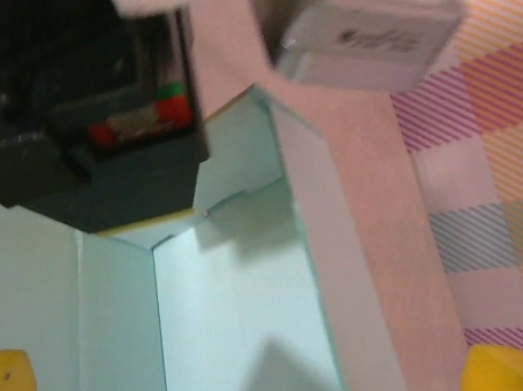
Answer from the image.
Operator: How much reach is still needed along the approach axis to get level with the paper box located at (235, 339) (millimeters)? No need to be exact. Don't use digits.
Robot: Eighty-one millimetres
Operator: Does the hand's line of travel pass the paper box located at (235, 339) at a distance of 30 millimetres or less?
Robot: Nope
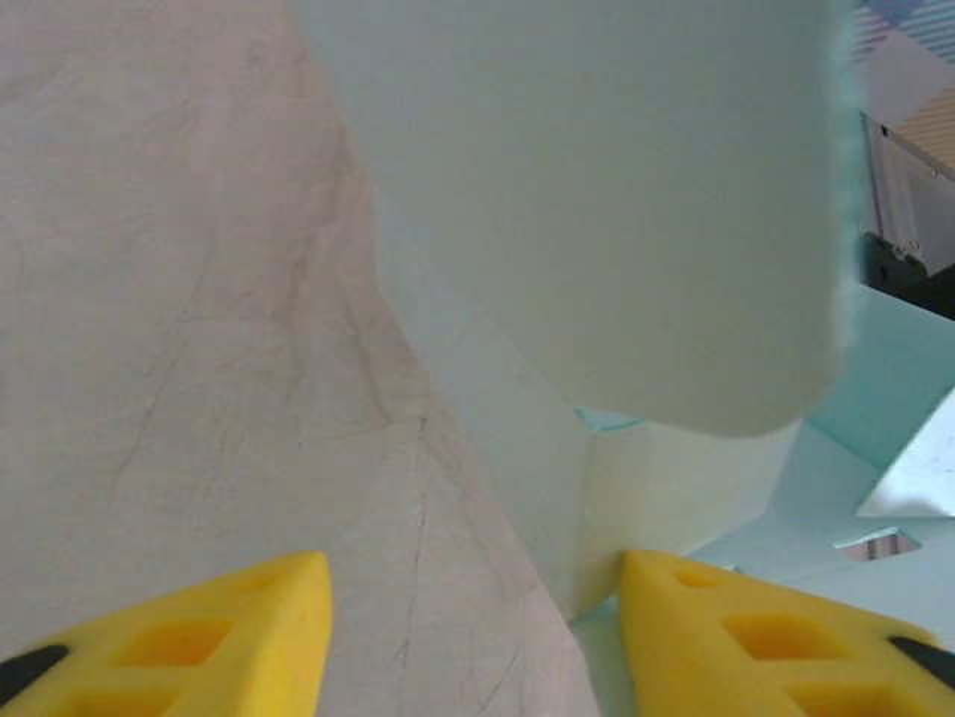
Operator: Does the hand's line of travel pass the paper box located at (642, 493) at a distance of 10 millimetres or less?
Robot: Nope
